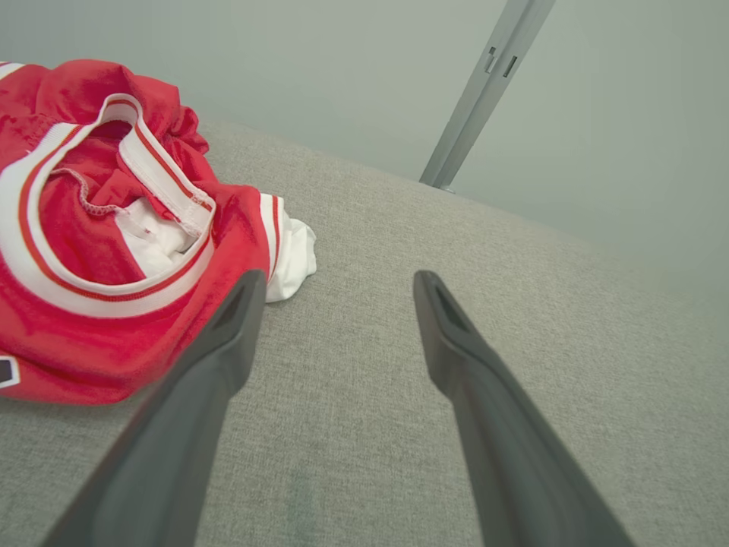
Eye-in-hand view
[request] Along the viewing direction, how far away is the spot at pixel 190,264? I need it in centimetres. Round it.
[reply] Maybe 17 cm.
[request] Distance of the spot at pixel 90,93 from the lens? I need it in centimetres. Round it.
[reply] Close to 20 cm.
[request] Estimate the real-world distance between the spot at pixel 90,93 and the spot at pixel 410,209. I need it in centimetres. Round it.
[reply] Straight line: 26 cm.
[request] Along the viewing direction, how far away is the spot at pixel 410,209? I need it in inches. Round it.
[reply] Maybe 14 in.
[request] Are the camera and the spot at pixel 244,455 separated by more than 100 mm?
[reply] Yes
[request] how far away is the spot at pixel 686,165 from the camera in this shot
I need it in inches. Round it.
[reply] The camera is 30 in from the spot at pixel 686,165.
